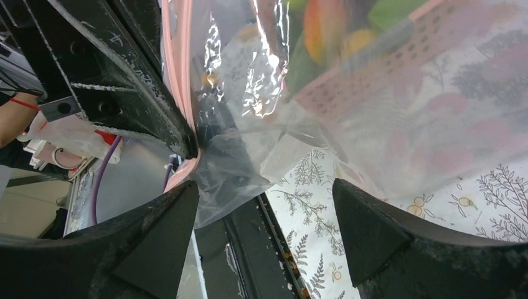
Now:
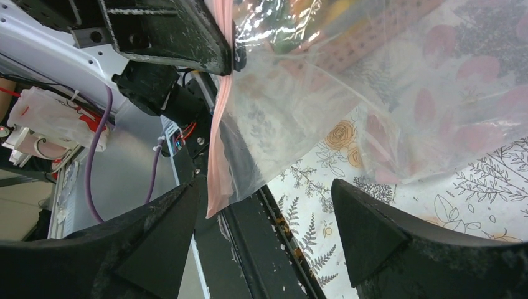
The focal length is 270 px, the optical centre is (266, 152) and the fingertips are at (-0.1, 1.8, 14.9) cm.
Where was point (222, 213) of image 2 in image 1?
[230, 243]
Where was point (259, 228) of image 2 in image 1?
[266, 263]
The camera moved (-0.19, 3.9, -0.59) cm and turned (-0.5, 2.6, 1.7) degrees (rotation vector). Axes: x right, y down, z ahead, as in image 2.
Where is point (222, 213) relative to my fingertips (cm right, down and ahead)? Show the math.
Match in image 1: (230, 243)
Lens distortion: small
With the camera's turn undone = (230, 243) rotated by (0.5, -2.6, -1.7) degrees = (220, 242)
Shift in y = 242 - 213 = 29 px
Pixels from centre = 242 - 152 = 90 px
Depth = (focal length * move down - pixels from centre * move ahead) / shift = (270 * 3.9 - 90 * (-0.59)) / 29 = (1053 - (-53.1)) / 29 = 1106.1 / 29 = 38.1 cm
Right of the camera = (x - centre x) * depth / focal length = (222 - 266) * 38.1 / 270 = -6.2 cm
Down from the camera = (y - centre y) * depth / focal length = (213 - 152) * 38.1 / 270 = 8.6 cm
Offset = (right, down, depth) - fingertips = (-6.2, 8.6, 38.1) - (-0.1, 1.8, 14.9) = (-6.1, 6.8, 23.2) cm
Would closing now pinch that exact spot? no
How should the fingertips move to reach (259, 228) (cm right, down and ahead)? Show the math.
Match in image 1: (266, 263)
Lens distortion: small
With the camera's turn undone = (266, 263) rotated by (0.5, -2.6, -1.7) degrees = (257, 260)
Shift in y = 260 - 228 = 32 px
Pixels from centre = 260 - 152 = 108 px
Depth = (focal length * move down - pixels from centre * move ahead) / shift = (270 * 3.9 - 108 * (-0.59)) / 32 = (1053 - (-63.72)) / 32 = 1116.72 / 32 = 34.9 cm
Right of the camera = (x - centre x) * depth / focal length = (259 - 266) * 34.9 / 270 = -0.9 cm
Down from the camera = (y - centre y) * depth / focal length = (228 - 152) * 34.9 / 270 = 9.8 cm
Offset = (right, down, depth) - fingertips = (-0.9, 9.8, 34.9) - (-0.1, 1.8, 14.9) = (-0.8, 8.0, 20.0) cm
Would closing now pinch that exact spot? no
